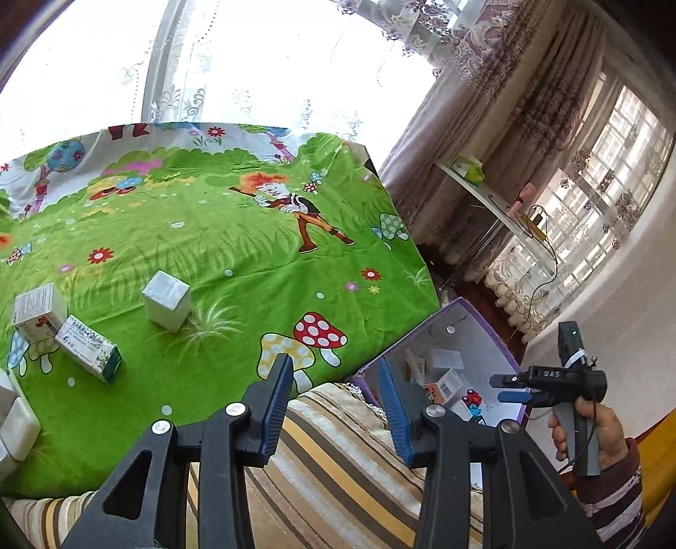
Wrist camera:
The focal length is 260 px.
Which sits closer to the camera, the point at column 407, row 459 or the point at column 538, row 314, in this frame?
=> The point at column 407, row 459 is closer.
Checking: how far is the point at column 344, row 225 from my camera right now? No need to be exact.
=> Around 48cm.
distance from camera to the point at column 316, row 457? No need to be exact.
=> Approximately 15cm.
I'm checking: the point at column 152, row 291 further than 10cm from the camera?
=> yep
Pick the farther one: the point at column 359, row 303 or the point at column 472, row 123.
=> Looks like the point at column 472, row 123.
